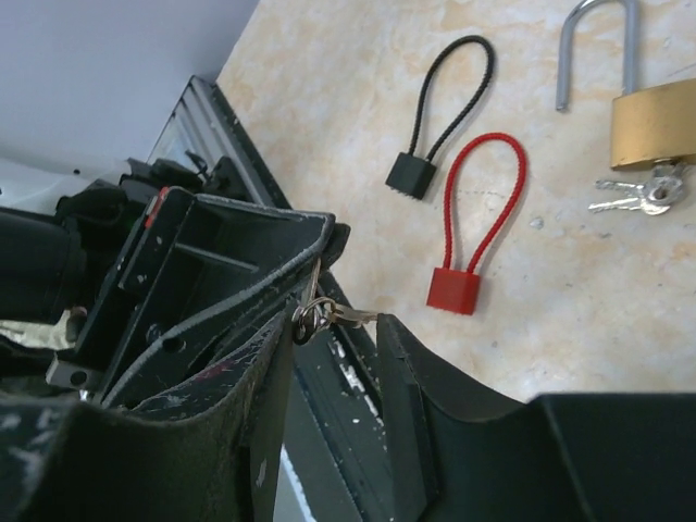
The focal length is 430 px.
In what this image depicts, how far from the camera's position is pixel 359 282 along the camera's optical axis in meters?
0.39

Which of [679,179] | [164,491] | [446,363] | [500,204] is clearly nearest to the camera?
[164,491]

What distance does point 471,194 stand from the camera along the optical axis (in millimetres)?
330

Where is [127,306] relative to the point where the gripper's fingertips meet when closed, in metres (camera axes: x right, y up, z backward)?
(-0.092, 0.002, -0.035)

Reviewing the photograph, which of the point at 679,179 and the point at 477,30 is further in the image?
the point at 477,30

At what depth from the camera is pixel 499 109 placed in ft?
1.06

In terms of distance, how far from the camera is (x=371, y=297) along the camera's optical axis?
0.38 meters

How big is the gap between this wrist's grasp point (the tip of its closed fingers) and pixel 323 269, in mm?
19

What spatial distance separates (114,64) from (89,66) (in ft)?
0.11

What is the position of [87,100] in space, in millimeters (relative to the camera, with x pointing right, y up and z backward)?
(-398, 250, -643)

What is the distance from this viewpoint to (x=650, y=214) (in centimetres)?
24.9

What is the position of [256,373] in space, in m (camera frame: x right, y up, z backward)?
(-0.020, -0.023, -0.092)

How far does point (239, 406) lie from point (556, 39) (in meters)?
0.34

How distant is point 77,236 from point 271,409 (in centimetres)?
20.1

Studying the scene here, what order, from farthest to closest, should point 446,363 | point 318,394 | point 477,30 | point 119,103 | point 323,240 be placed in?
point 119,103
point 318,394
point 477,30
point 323,240
point 446,363

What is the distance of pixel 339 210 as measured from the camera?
42.4 cm

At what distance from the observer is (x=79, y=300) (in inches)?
9.14

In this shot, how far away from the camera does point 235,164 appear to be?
561 mm

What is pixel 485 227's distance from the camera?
1.047ft

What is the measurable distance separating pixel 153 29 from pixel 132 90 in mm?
101

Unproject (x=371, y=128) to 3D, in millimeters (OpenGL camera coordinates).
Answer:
(23, 131, -411)

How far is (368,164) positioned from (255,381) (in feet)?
1.12

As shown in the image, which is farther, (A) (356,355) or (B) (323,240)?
(A) (356,355)

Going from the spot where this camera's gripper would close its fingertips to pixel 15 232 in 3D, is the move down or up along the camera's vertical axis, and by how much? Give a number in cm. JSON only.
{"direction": "up", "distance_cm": 3.7}

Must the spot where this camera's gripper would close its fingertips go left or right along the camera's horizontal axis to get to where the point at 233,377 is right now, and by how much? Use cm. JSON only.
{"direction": "left", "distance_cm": 2.0}

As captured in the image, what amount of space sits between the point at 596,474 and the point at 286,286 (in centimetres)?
12.8

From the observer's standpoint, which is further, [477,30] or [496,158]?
[477,30]
